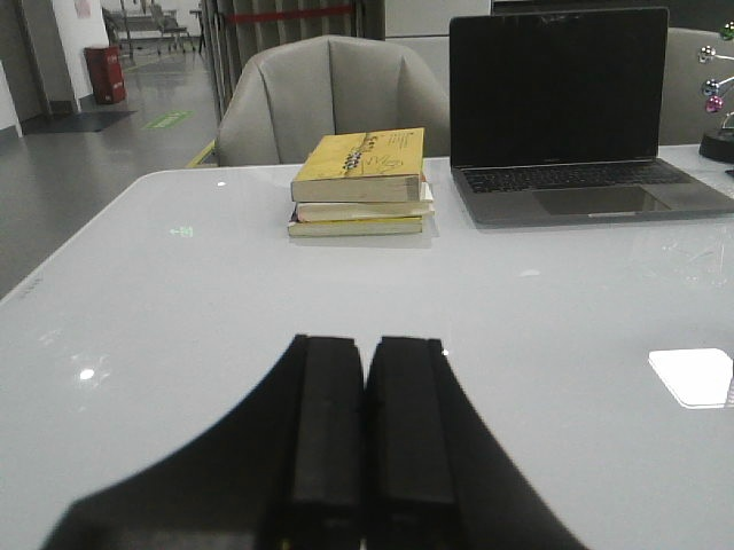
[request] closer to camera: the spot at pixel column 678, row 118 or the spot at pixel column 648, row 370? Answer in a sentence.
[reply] The spot at pixel column 648, row 370 is nearer.
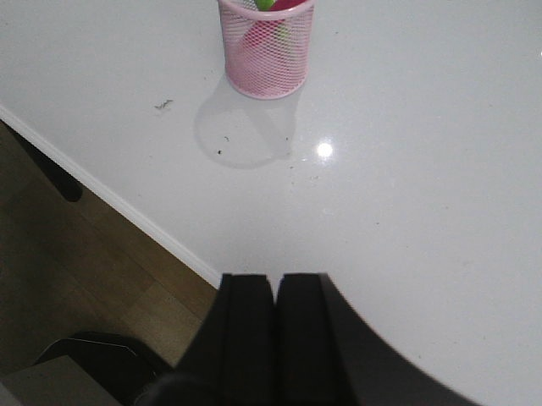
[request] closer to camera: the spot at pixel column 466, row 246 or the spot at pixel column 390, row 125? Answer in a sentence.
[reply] The spot at pixel column 466, row 246 is nearer.
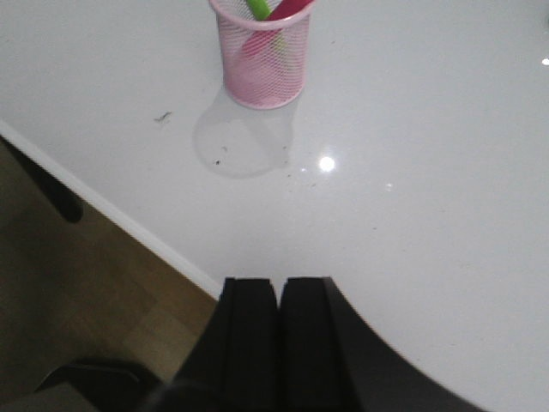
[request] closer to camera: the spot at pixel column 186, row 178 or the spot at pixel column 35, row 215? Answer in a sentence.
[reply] The spot at pixel column 186, row 178 is nearer.
